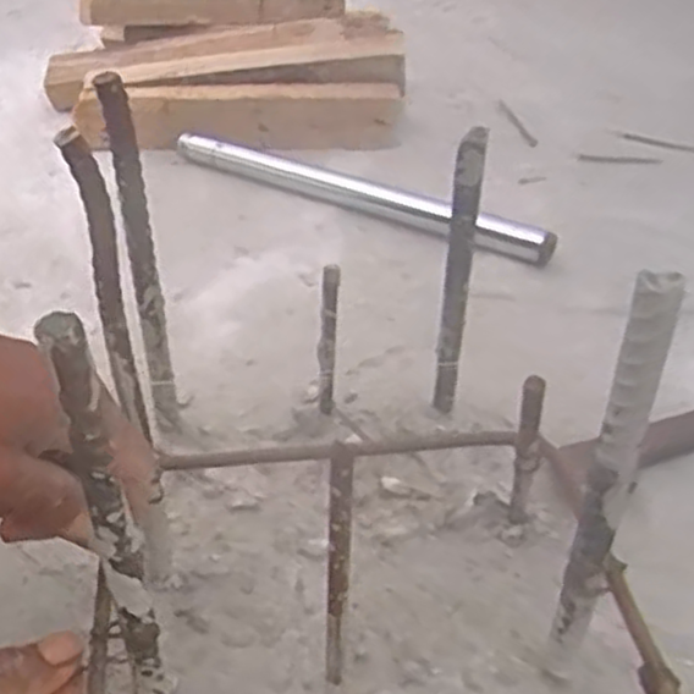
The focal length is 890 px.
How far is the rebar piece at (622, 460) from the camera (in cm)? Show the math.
Opposite edges: (663, 272), (569, 652)
Actual size ~ 15.1 cm
Apparent size = sqrt((663 - 569)**2 + (652 - 272)**2) = 391 px
Depth = focal length * actual size / apparent size = 890 * 15.1 / 391 = 34.4 cm
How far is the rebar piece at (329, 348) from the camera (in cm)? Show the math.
Opposite edges: (331, 264), (324, 414)
Actual size ~ 9.0 cm
Apparent size = sqrt((331 - 324)**2 + (414 - 264)**2) = 150 px
Depth = focal length * actual size / apparent size = 890 * 9.0 / 150 = 53.4 cm
